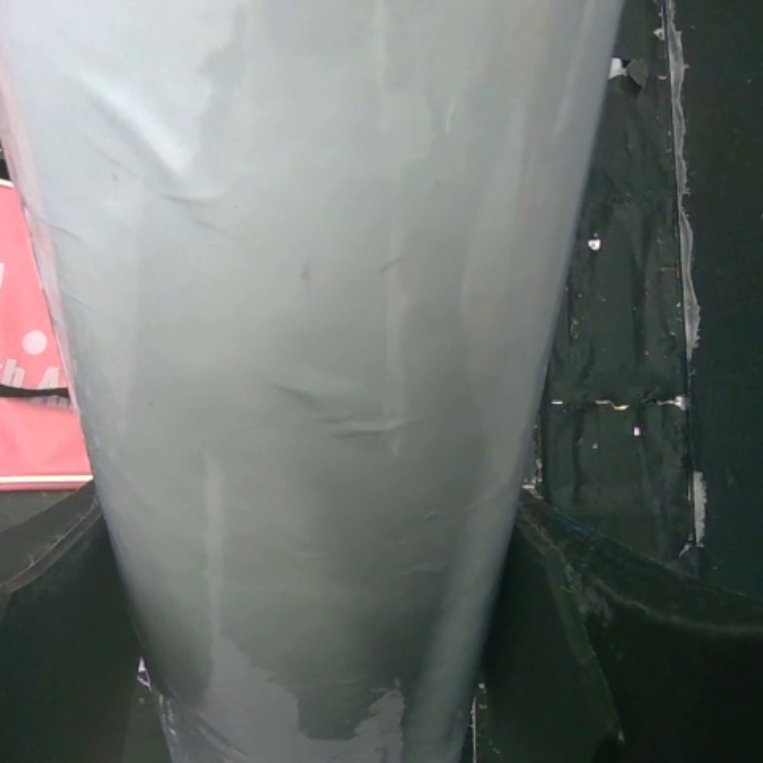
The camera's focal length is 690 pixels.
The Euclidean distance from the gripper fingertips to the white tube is 10.0 cm.
